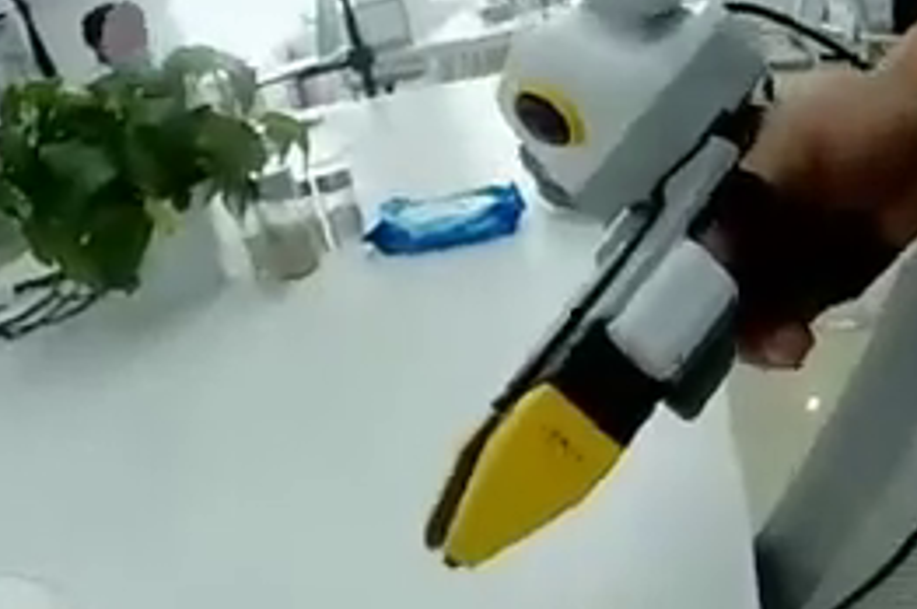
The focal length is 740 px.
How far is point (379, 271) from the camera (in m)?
0.782
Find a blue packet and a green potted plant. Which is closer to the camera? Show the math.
Blue packet: pixel (474, 215), depth ≈ 79.1 cm
Green potted plant: pixel (92, 169), depth ≈ 68.4 cm
Compare the depths: 68.4 < 79.1
Closer to the camera: green potted plant
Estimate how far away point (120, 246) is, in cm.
77.1
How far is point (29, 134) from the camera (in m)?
0.698
